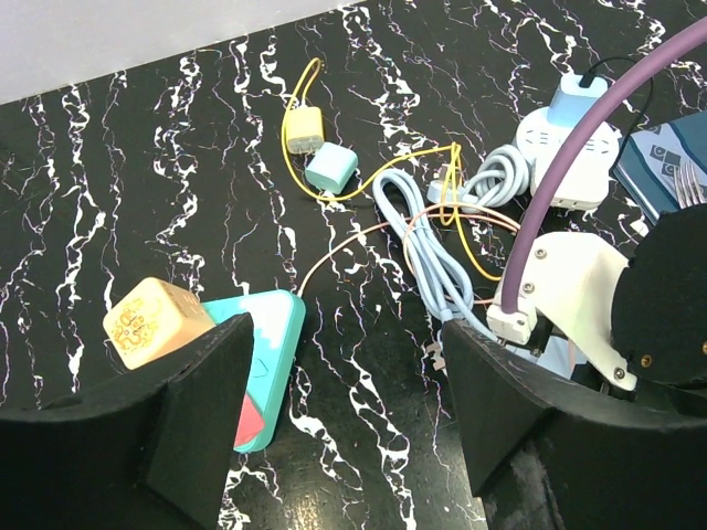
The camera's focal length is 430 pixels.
> Quick check: how far is the yellow cube seen at (156, 322) from the surface at (622, 235) (cm)? Don't use digits.
forty-three centimetres
> I want to know how far the yellow cube seen at (156, 322) is from the camera. Measure in cm. Don't use digits.
thirty-two centimetres
> depth from camera for the surface at (287, 243)
Measure in cm. Don't use digits.
forty-five centimetres
> What is the distance between the camera and the surface at (283, 31) (cm)? Don't use digits.
fifty-nine centimetres
> Estimate the distance between the camera and the surface at (392, 173). Measure in cm. Don't use digits.
forty-four centimetres
> What is the distance between the camera and the surface at (622, 235) (cm)? Don't use digits.
forty-two centimetres
> Using depth, how far is the surface at (287, 243) from the surface at (182, 144) (cm)? Don't use digits.
twenty centimetres
> In this picture, how far from the camera is the surface at (346, 306) (cm)? Don't use digits.
forty-one centimetres
